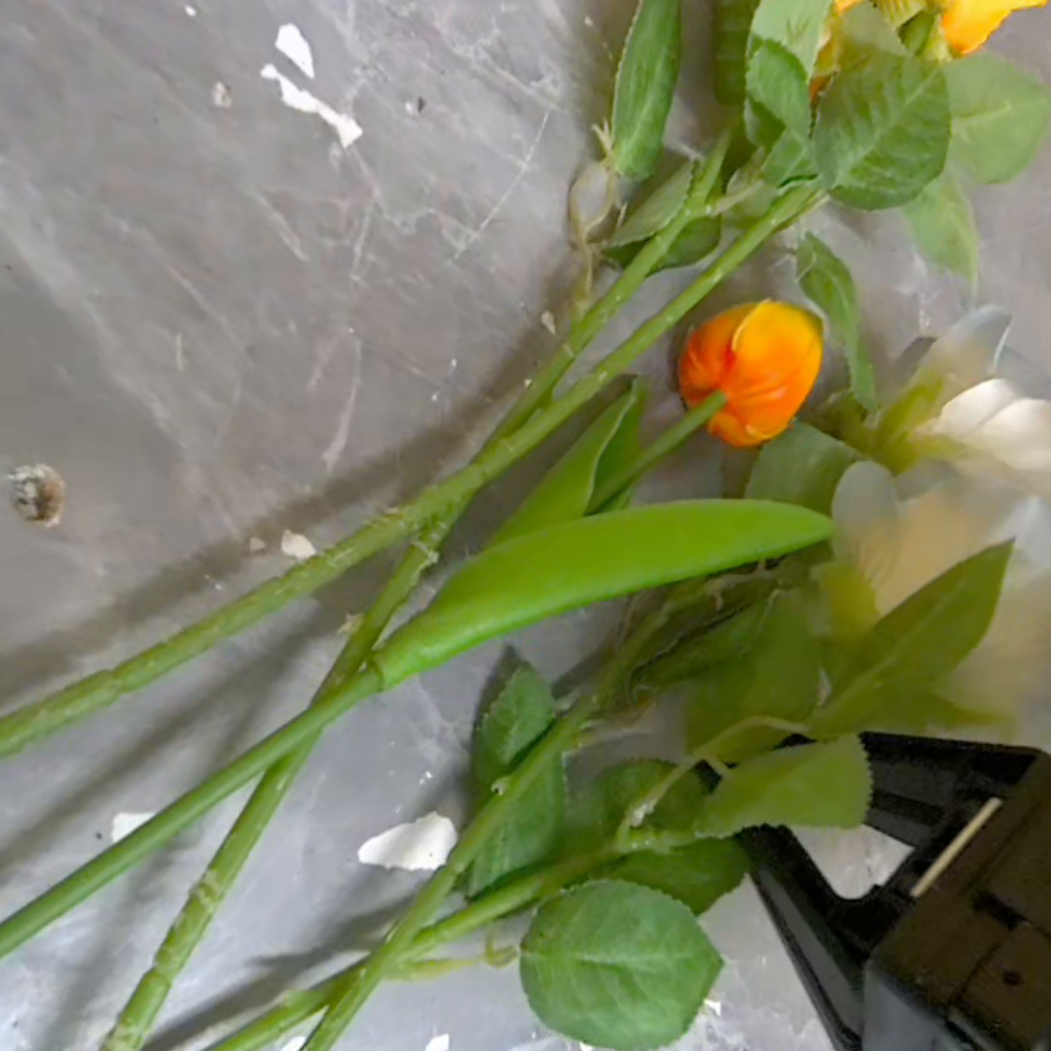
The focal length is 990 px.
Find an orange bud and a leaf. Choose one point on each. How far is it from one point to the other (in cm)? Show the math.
Orange bud: at (759, 344), depth: about 25.6 cm
Leaf: at (621, 963), depth: about 20.8 cm
Difference in the image plane: about 14.2 cm
Depth difference = 25.6 - 20.8 = 4.8 cm
Total distance = sqrt(difference in the image plane^2 + depth difference^2) = sqrt(14.2^2 + 4.8^2) = 15.0 cm
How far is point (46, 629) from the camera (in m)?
0.171
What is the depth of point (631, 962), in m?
0.208
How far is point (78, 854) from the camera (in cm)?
17.4
